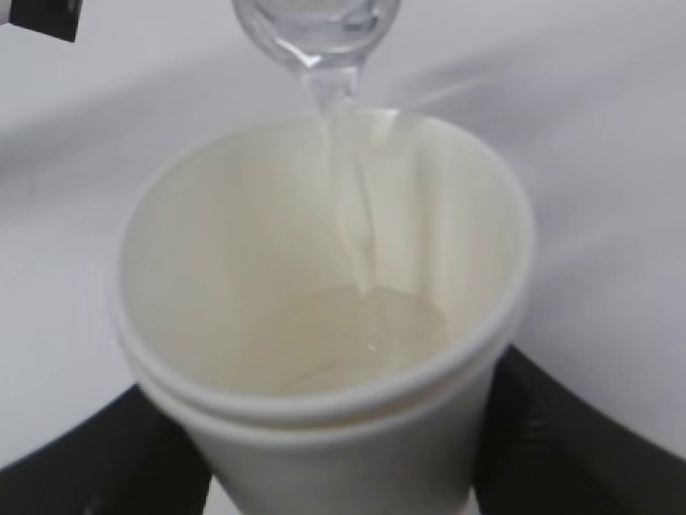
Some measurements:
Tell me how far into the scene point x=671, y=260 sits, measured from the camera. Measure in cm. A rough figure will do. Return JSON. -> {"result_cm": 21}
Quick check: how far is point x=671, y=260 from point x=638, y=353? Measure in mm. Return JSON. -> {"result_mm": 48}
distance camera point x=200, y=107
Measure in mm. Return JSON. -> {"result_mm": 364}
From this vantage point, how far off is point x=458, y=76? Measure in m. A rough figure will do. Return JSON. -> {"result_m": 0.33}
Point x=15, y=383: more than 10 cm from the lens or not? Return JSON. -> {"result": true}
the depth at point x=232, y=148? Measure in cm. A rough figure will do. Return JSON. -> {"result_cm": 11}
